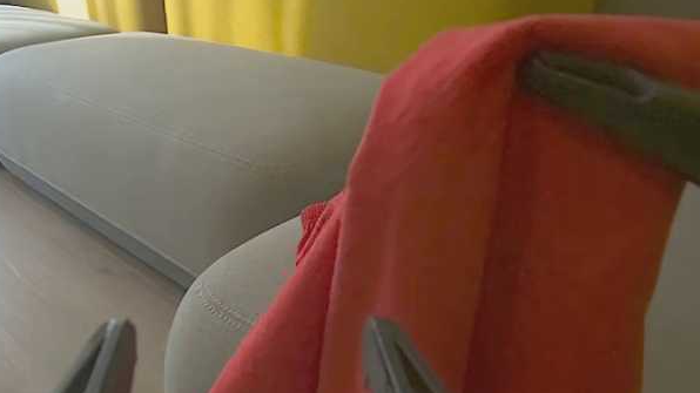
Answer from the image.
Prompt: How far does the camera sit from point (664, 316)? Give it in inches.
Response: Roughly 18.4 in.

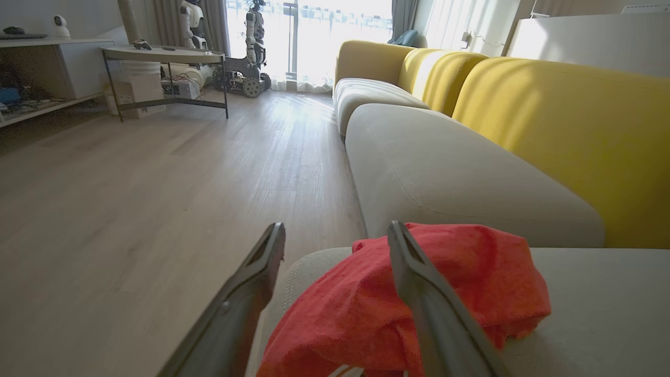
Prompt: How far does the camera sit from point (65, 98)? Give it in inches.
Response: Roughly 62.6 in.

